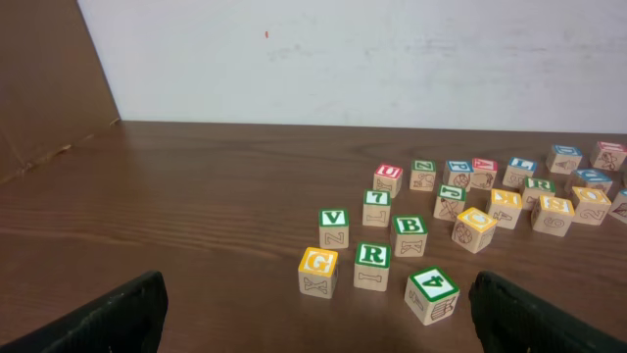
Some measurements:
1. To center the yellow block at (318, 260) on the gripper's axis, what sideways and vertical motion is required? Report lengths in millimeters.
Move the gripper 3 mm right and 120 mm down.
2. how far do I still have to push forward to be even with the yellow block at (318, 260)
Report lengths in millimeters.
Approximately 152 mm.
